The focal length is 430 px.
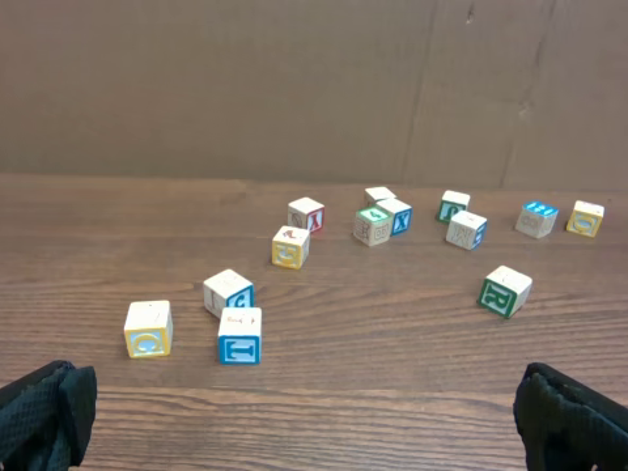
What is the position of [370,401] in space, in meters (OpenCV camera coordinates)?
(0.039, 0.114, 0.296)

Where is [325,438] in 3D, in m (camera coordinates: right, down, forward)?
(0.007, 0.128, 0.268)

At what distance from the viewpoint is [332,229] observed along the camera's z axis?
50.1cm

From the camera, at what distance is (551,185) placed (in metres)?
0.643

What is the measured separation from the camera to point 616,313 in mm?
398

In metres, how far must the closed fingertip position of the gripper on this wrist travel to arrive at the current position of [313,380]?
0.224

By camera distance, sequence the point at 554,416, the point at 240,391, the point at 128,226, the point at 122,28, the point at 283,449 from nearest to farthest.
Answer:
the point at 554,416, the point at 283,449, the point at 240,391, the point at 128,226, the point at 122,28

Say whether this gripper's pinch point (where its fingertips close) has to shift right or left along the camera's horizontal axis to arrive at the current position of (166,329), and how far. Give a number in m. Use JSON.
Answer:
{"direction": "left", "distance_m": 0.102}

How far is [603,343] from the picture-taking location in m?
0.362

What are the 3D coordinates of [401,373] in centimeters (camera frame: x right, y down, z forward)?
(6.4, 10.3, 31.9)

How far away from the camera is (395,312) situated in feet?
1.247

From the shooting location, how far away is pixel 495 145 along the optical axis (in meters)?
0.610

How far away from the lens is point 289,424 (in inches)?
10.79

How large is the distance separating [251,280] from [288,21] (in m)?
0.332

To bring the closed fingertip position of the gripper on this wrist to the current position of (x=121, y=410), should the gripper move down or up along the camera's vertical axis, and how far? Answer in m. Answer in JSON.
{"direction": "down", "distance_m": 0.081}

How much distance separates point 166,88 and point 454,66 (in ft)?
1.250

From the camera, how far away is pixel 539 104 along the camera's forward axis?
0.582 meters

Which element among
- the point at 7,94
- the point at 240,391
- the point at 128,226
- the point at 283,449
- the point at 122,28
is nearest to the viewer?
the point at 283,449

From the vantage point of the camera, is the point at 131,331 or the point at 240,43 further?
the point at 240,43

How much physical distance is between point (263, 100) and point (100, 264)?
0.305 metres

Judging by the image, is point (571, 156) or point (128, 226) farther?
point (571, 156)

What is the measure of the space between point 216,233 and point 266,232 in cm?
5.6

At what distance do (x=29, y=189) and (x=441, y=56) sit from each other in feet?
1.872

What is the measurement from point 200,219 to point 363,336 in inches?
10.08

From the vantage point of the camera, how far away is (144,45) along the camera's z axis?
539mm

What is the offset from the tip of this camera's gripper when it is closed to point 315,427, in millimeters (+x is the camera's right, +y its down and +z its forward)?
(7, 90, 179)
